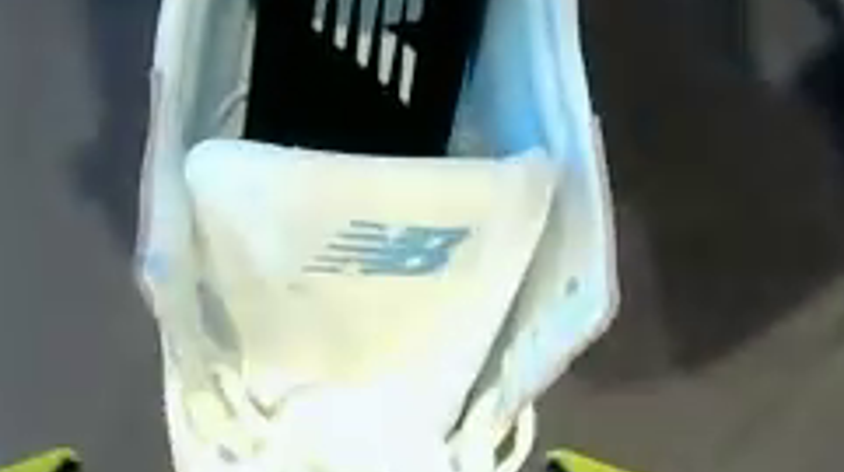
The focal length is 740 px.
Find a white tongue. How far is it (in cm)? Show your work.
Pixel: (365, 277)
Edges: (210, 288), (511, 299)
Apparent size = √((511 - 210)² + (299 - 288)²) = 301 px
Real size ≈ 6.0 cm
Distance = focal length × real size / apparent size = 740 × 6.0 / 301 = 14.8 cm
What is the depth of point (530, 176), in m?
0.136
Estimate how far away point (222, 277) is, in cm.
14.4
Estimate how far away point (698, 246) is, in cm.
23.9
